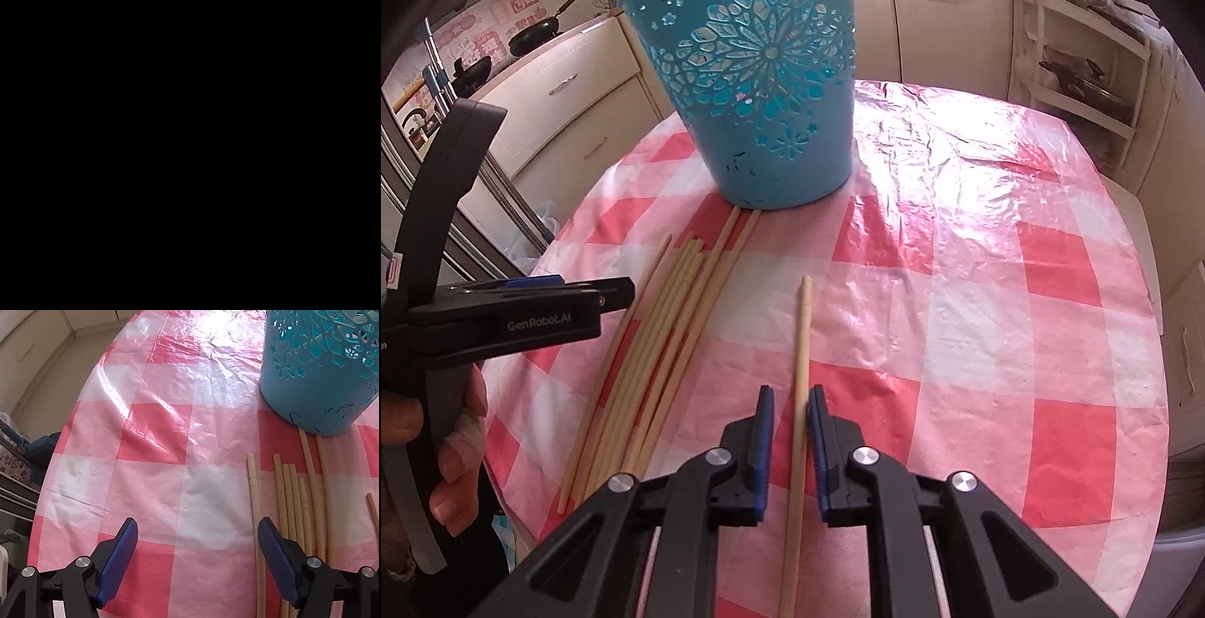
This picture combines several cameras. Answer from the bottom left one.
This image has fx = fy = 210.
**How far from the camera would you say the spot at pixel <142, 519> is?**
13.0 centimetres

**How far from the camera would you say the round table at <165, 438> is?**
15.5 centimetres

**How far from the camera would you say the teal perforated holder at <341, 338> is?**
6.7 centimetres

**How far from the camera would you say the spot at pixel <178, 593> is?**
10.8 centimetres

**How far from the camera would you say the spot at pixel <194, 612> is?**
10.2 centimetres

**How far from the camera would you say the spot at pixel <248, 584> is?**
10.7 centimetres

